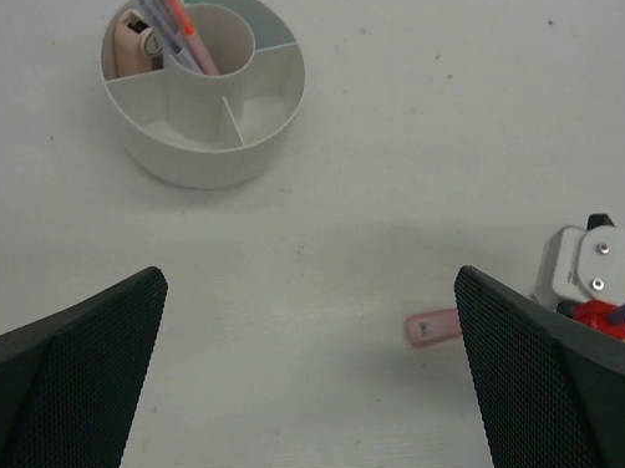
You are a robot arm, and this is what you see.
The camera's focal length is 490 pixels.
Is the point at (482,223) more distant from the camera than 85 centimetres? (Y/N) N
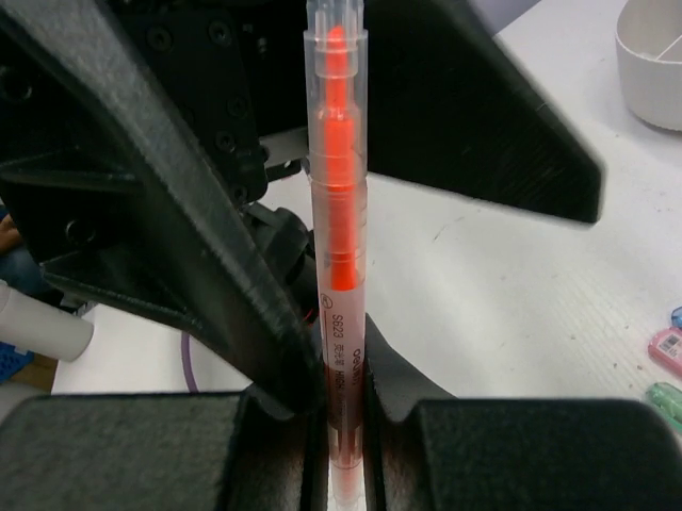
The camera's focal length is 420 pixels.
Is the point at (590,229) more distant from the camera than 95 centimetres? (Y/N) N
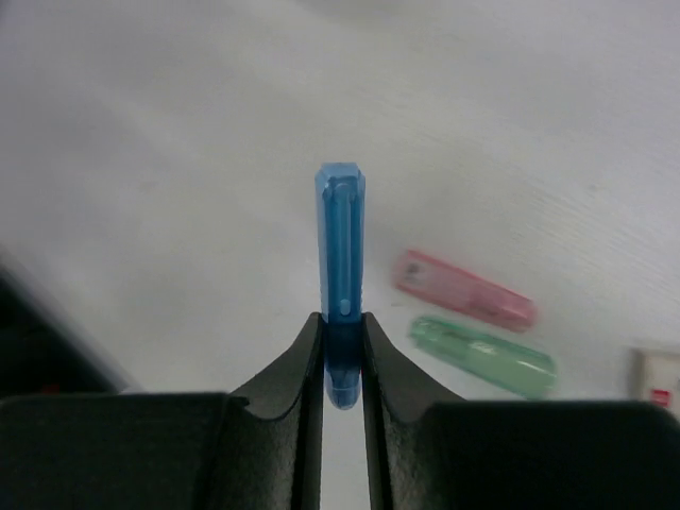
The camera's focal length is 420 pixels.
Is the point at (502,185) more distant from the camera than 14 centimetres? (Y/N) Y
